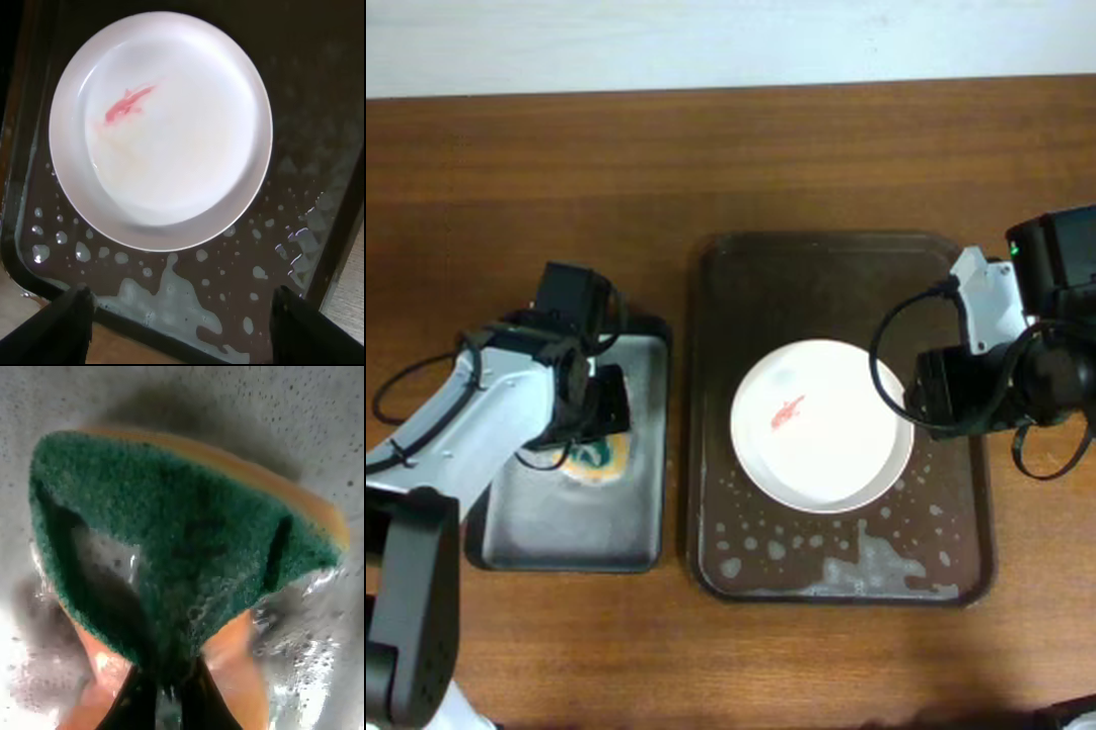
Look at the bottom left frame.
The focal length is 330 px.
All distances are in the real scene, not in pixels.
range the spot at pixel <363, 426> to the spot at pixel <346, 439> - 0.6 cm
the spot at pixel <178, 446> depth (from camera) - 8.3 cm
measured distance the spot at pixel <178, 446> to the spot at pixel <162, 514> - 1.8 cm
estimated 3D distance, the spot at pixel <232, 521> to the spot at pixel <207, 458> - 1.8 cm
